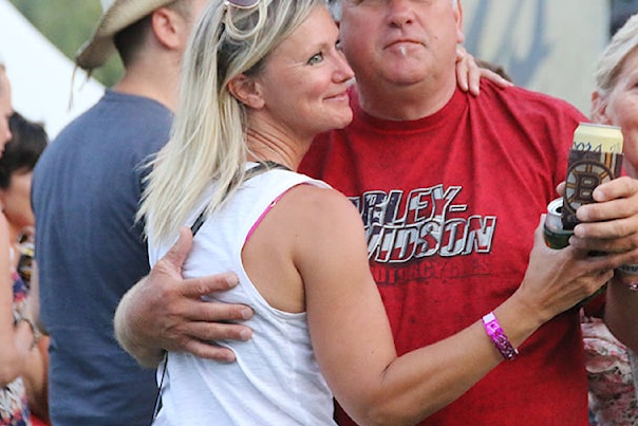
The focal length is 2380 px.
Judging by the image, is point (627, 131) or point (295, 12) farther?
point (627, 131)

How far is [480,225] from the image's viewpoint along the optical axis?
517 centimetres

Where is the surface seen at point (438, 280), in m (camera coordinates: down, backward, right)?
(0.15, -5.14, 0.26)

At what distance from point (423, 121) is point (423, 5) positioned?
0.88ft

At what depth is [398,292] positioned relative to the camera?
5.17 metres

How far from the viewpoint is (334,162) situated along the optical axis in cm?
559

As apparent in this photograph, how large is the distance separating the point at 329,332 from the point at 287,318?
0.49ft

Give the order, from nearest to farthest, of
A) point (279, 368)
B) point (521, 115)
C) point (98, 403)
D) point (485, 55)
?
point (279, 368) < point (521, 115) < point (98, 403) < point (485, 55)

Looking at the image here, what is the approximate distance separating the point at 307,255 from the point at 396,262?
0.92 meters

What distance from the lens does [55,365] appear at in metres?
7.04

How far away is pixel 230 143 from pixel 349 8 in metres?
1.00

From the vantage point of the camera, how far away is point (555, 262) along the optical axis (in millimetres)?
4435

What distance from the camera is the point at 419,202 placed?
5315 millimetres

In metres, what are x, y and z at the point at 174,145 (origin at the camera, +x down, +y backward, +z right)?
(-0.14, -4.77, -0.29)

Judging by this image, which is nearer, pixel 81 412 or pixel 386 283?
pixel 386 283

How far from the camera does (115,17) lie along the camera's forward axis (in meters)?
7.48

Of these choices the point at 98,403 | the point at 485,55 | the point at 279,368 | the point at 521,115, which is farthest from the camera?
the point at 485,55

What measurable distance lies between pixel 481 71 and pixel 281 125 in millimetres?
1097

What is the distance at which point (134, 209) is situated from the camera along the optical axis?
664cm

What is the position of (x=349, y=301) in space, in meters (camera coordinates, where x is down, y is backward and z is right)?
(0.16, -4.34, 0.05)

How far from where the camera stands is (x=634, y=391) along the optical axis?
566cm

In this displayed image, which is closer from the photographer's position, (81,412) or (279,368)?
(279,368)

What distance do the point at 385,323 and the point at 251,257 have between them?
0.91 ft
